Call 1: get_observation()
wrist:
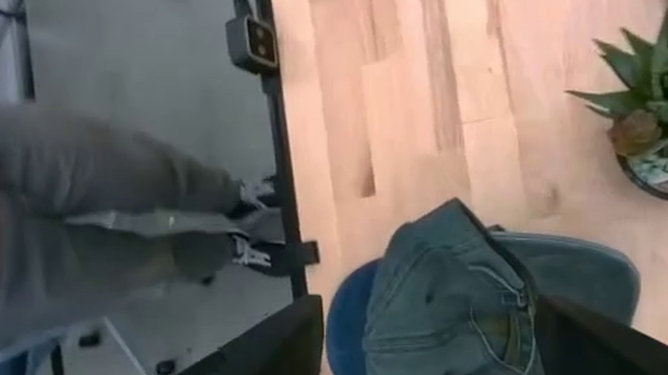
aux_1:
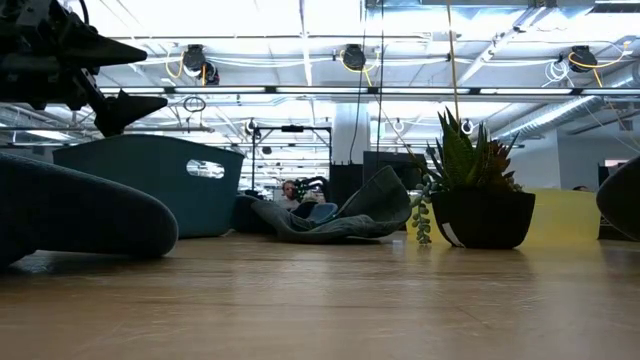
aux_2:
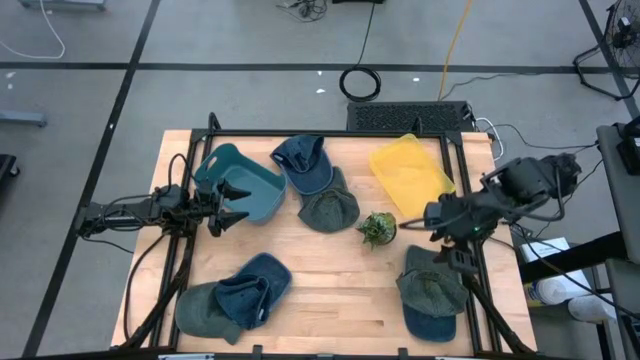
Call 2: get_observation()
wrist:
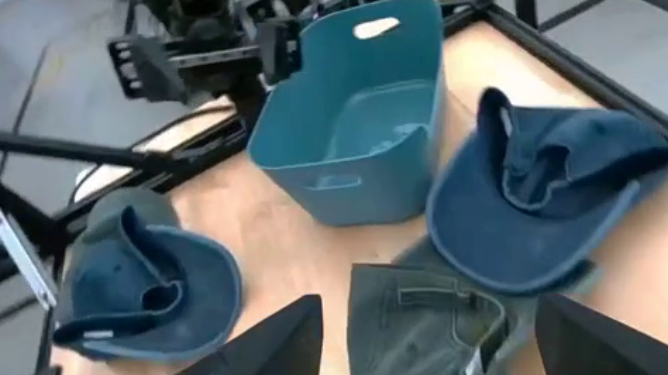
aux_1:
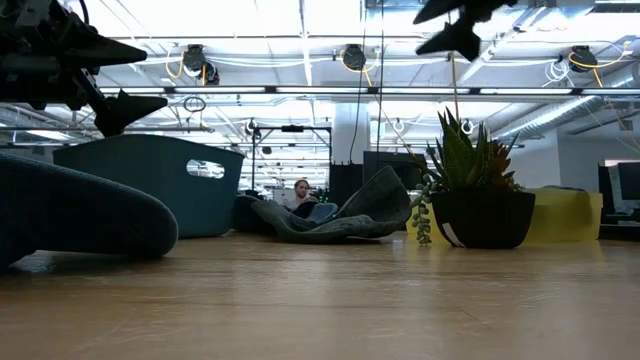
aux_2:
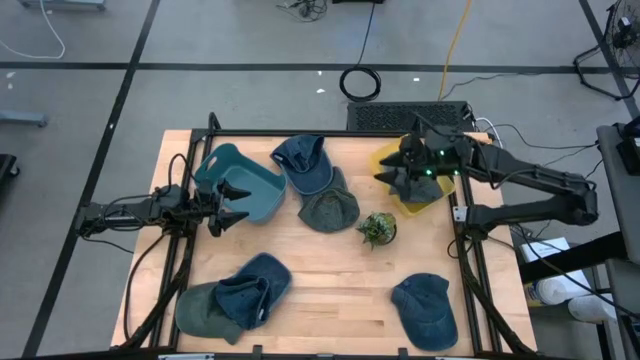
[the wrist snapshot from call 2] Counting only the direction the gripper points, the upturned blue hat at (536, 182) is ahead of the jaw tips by 35 centimetres.
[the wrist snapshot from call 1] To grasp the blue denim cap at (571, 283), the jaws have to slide right.
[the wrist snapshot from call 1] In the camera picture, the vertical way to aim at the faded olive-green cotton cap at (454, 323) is down.
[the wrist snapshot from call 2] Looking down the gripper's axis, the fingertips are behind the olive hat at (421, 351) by 23 centimetres.
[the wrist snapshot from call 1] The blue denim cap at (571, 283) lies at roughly 35 centimetres from the camera.
